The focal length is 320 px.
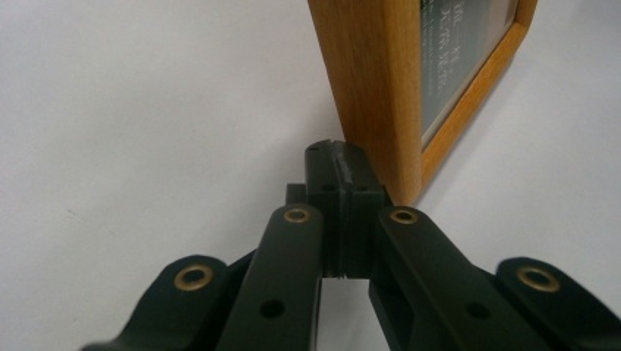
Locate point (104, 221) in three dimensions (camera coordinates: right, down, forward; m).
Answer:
(-0.074, 0.016, 0.113)

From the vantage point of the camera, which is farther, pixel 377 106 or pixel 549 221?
pixel 549 221

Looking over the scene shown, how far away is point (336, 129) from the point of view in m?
0.138

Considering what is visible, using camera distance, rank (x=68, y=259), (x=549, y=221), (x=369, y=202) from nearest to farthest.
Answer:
(x=369, y=202) < (x=68, y=259) < (x=549, y=221)

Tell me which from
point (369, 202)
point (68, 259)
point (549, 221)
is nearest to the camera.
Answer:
point (369, 202)

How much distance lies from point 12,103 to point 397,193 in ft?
0.508

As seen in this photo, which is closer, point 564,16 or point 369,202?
point 369,202

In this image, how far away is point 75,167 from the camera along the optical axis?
120mm

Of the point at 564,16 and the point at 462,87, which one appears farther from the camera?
the point at 564,16

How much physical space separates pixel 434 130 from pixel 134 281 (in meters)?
0.112

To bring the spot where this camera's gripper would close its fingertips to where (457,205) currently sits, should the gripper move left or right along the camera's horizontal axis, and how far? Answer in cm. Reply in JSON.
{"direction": "right", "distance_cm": 5.4}

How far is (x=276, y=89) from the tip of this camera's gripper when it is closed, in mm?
53

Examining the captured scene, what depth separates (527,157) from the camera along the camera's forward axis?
14.0cm

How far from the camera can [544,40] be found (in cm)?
16.9

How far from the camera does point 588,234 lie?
12.7cm

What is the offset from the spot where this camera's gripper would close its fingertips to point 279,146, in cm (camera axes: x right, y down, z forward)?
(-1.8, -0.7, 2.4)

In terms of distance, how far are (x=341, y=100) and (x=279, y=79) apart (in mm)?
70

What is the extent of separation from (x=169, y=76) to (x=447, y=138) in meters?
0.118

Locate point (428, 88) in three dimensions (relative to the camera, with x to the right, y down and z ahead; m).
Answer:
(0.033, -0.024, 0.088)

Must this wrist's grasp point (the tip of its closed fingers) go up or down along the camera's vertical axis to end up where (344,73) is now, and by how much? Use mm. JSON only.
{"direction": "up", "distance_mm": 20}

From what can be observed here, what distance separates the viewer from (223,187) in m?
0.122

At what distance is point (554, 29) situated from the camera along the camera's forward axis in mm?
173

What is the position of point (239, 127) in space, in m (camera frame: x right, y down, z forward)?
(-0.030, -0.020, 0.134)

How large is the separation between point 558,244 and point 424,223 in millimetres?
91

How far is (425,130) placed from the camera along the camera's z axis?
9.9 cm

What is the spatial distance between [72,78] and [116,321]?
10.3cm

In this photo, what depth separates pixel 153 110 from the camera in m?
0.133
